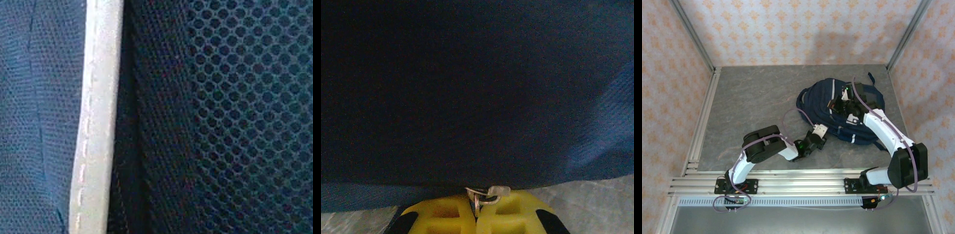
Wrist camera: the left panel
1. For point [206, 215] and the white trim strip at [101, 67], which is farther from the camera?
Point [206, 215]
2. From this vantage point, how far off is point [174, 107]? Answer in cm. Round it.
9 centimeters
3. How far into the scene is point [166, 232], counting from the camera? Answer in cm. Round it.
9 centimeters
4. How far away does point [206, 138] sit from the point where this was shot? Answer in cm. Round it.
9 centimeters
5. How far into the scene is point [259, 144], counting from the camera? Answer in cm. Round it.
9 centimeters
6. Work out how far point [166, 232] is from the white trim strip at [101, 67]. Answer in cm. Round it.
4 centimeters
